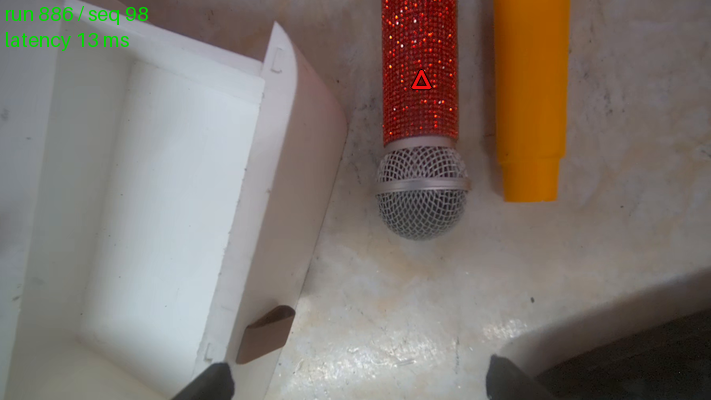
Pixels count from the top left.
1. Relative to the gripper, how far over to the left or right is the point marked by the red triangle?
right 3.1 cm
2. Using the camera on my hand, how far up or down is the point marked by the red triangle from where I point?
up 9.1 cm
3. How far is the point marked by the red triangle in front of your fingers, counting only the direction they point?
8.8 cm
